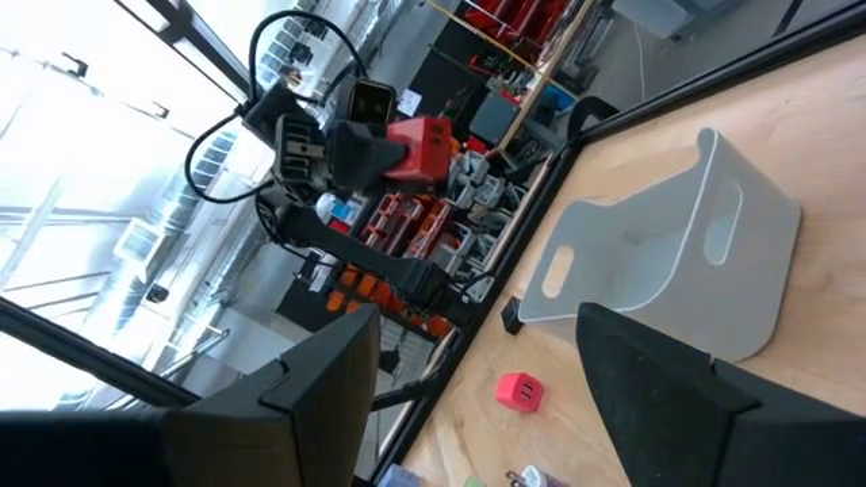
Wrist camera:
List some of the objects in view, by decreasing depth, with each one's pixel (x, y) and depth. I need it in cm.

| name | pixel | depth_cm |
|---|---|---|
| small black block | [509, 314] | 62.7 |
| red cube | [522, 392] | 45.5 |
| red cube | [428, 140] | 35.0 |

